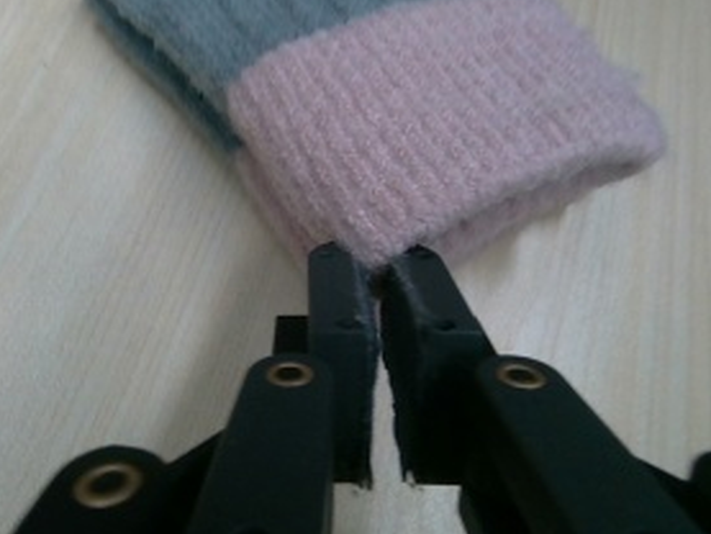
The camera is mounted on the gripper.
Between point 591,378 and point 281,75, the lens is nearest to point 281,75.
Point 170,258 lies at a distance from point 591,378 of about 4.2 in.
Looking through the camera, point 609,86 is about 4.5 in away.
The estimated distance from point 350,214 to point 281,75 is 1.7 in.
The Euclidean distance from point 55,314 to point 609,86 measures 5.0 in.
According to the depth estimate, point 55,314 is 4.7 in from the camera.
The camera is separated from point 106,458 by 2.3 in.
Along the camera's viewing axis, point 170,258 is 5.0 in out.
